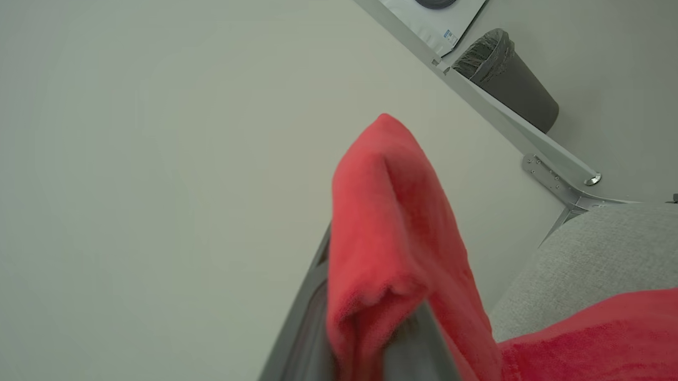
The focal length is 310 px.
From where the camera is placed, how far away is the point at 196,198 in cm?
47.8

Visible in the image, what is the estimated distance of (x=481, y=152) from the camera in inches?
22.70

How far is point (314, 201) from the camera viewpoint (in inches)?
20.45

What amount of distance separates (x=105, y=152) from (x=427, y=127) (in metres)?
0.507

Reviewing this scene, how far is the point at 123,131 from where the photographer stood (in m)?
0.446

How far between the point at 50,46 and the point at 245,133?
0.993 ft

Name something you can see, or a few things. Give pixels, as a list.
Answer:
- garment [398,219]
- dark bin [507,75]

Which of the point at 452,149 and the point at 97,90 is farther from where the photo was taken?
the point at 452,149

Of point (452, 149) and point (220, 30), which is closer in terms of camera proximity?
point (220, 30)

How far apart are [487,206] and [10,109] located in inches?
30.86

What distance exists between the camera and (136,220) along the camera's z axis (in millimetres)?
462

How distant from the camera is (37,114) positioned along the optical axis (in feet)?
1.422

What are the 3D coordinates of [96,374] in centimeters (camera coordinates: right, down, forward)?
(-37.8, 28.8, 47.3)

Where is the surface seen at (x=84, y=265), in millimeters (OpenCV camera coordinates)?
(-374, 110, 453)

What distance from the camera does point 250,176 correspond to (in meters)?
0.492

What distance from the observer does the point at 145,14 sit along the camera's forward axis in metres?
0.440

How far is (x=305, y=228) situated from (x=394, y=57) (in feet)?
1.070
